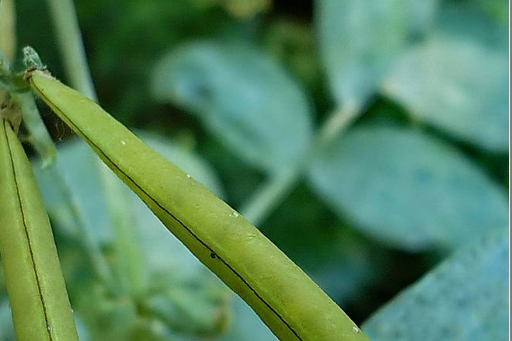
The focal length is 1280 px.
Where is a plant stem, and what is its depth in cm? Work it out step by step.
Position in the image: (64, 186)
Endpoints: (20, 94), (110, 287)
Size in the image = √((110 − 20)² + (287 − 94)²) = 213 px
Real size ≈ 2.4 cm
Depth = focal length × real size ÷ size in the image = 1280 × 2.4 ÷ 213 = 14.4 cm
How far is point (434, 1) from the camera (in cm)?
20.6
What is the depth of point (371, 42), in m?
0.205
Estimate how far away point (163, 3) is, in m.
0.235
